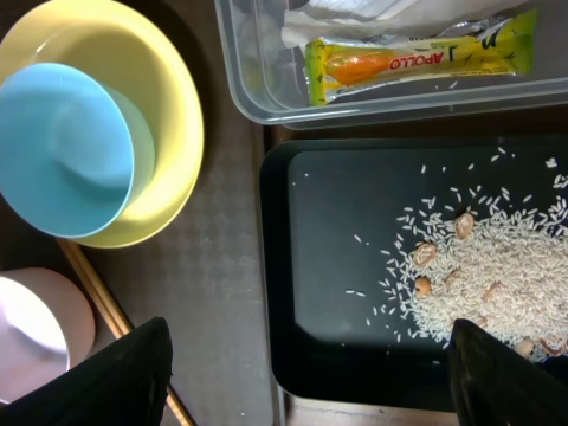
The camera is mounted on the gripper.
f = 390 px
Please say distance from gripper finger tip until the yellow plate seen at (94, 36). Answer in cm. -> 30.2 centimeters.
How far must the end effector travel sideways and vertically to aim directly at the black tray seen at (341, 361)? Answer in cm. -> Right by 2.8 centimeters and down by 16.8 centimeters.
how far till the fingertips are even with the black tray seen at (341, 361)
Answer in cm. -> 16.0 centimeters.
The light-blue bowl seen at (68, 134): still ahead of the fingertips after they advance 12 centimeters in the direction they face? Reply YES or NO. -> YES.
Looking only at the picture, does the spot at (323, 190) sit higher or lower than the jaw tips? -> Higher.
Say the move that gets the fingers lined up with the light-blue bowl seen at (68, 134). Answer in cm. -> Left by 19.3 centimeters and up by 0.0 centimeters.
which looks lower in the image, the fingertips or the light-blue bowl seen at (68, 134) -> The fingertips.
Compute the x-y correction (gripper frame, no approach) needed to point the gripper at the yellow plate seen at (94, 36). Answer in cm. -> Left by 16.2 centimeters and up by 7.2 centimeters.
